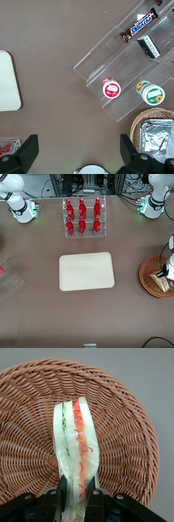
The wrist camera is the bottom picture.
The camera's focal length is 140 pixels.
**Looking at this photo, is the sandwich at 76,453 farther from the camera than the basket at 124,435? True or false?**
False

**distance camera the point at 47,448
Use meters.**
0.237 m

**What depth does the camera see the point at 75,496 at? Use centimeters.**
13.8 cm

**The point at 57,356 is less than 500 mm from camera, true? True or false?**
True

